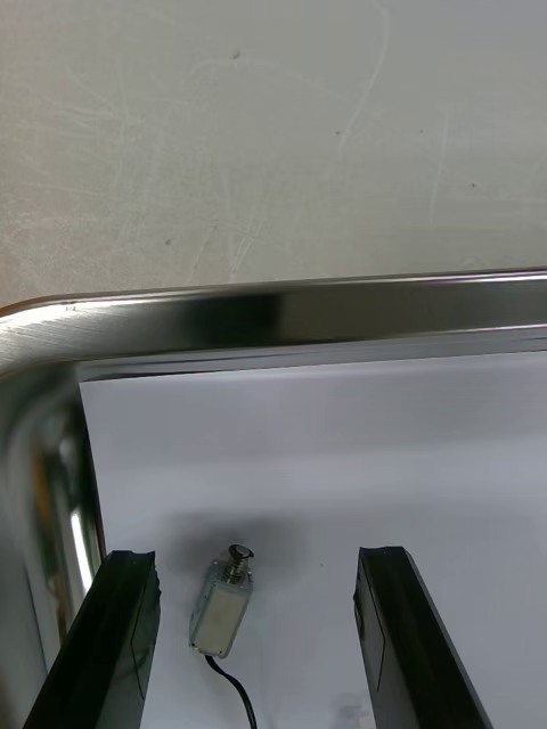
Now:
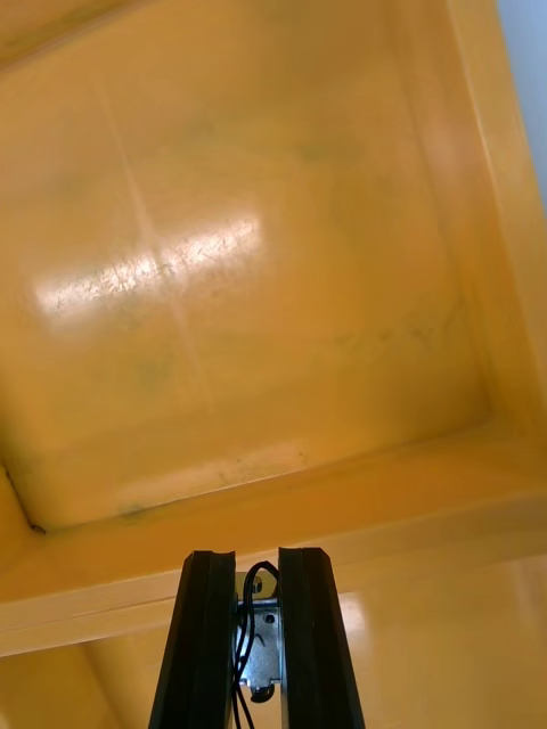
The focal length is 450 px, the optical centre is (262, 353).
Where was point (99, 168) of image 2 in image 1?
out of view
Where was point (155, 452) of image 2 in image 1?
out of view
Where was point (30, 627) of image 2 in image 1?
out of view
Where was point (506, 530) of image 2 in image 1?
out of view
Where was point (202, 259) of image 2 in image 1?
out of view
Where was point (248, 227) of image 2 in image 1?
out of view
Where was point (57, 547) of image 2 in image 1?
out of view
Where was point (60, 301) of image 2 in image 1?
out of view
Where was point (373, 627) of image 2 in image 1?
out of view
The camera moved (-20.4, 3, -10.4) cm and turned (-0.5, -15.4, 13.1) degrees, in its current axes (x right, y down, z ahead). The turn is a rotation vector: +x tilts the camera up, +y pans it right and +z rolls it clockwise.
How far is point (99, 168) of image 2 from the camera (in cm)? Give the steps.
Same point in image 1: out of view, so can't triangulate
Depth by eye ~ 24.8 cm
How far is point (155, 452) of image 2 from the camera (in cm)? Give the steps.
Same point in image 1: out of view, so can't triangulate
Depth by eye ~ 27.9 cm
